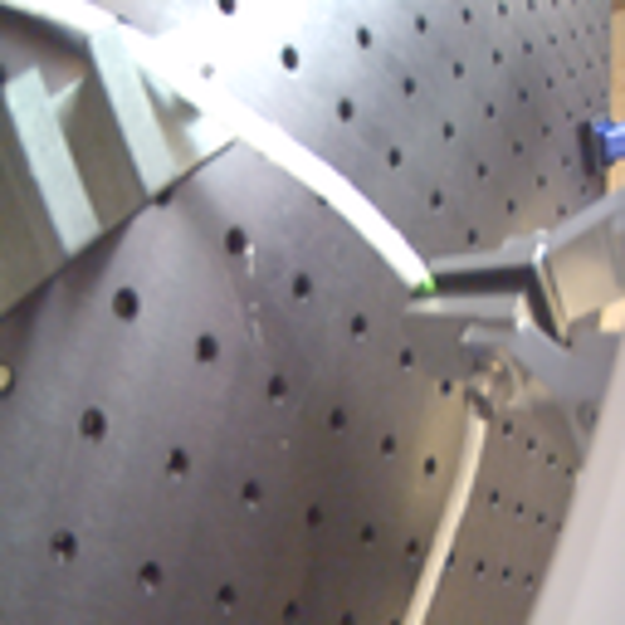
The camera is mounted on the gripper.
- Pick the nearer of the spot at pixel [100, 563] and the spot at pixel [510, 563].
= spot at pixel [100, 563]
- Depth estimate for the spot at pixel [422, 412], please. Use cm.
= 19.4
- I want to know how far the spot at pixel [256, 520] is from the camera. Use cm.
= 15.1
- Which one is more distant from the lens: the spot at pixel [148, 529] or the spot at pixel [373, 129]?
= spot at pixel [373, 129]
